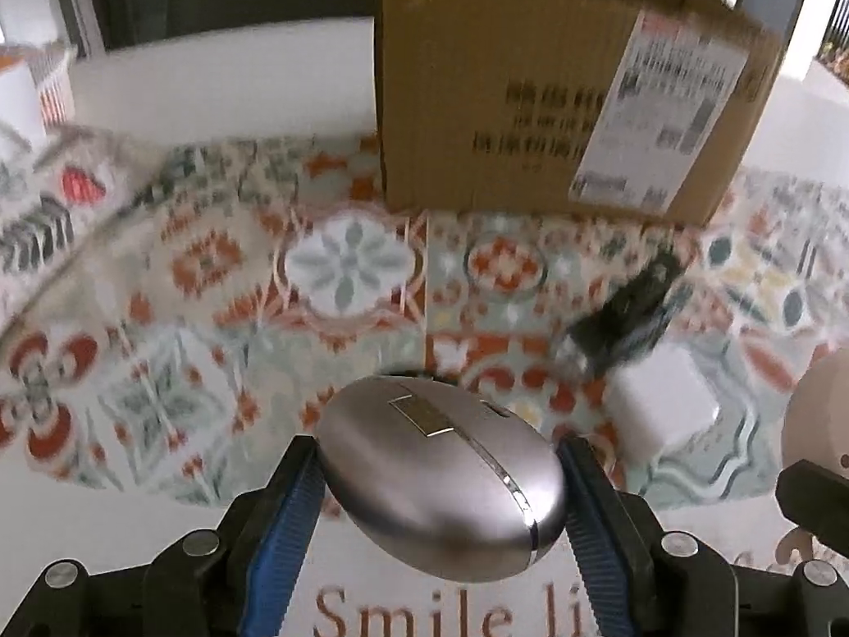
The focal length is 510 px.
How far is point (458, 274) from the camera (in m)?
0.291
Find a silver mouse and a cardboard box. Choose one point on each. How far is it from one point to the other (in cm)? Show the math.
Silver mouse: at (446, 479), depth ≈ 9.3 cm
Cardboard box: at (510, 79), depth ≈ 24.1 cm
Gap in the image plane ≈ 16.1 cm
Depth gap = 24.1 − 9.3 = 14.8 cm
Distance = √(gap in the image plane² + depth gap²) = √(16.1² + 14.8²) = 21.9 cm
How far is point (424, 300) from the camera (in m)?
0.279
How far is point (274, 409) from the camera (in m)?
0.235
